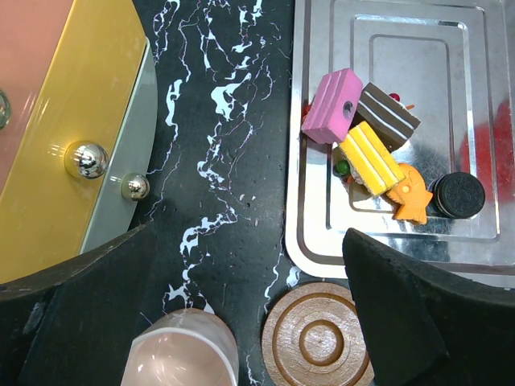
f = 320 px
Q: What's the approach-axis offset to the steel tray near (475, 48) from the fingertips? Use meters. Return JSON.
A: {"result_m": 0.266}
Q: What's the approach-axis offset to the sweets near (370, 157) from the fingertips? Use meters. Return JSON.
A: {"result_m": 0.129}
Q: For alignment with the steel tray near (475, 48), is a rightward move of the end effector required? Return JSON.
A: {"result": true}
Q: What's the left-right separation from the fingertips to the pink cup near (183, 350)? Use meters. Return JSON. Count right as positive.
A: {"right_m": -0.060}
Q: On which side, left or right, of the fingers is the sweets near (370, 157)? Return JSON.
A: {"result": "right"}
